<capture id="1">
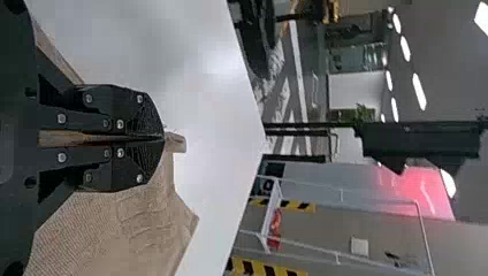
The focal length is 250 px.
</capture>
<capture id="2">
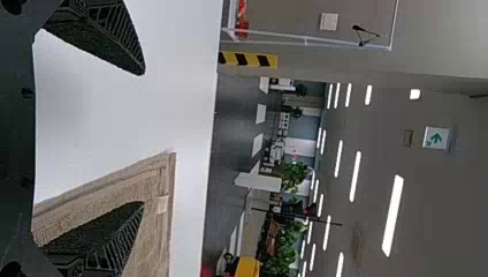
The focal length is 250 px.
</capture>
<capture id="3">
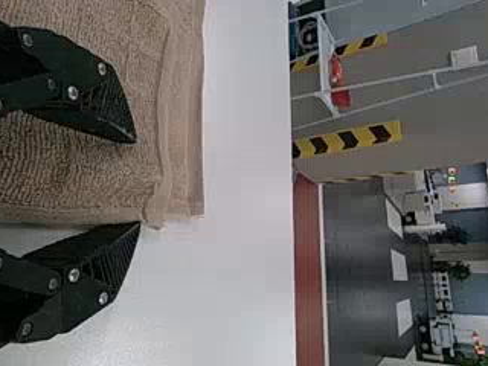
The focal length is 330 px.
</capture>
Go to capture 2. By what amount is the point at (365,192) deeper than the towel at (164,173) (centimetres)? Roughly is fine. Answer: Roughly 496 centimeters.
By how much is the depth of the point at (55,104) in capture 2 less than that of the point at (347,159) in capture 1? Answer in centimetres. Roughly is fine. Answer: 618 centimeters.
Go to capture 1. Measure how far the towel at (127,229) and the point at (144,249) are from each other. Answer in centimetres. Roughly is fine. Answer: Roughly 4 centimeters.
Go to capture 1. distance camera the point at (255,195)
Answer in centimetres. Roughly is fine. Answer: Roughly 255 centimeters.
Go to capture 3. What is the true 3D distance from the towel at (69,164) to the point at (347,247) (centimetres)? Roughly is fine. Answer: Roughly 359 centimeters.
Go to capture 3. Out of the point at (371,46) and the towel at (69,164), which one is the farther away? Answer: The point at (371,46).
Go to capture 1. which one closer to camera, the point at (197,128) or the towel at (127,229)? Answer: The towel at (127,229).
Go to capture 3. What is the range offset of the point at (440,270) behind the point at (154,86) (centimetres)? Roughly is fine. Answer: Roughly 1128 centimeters.
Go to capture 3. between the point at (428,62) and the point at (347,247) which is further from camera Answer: The point at (347,247).
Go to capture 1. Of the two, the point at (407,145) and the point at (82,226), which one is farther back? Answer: The point at (407,145).
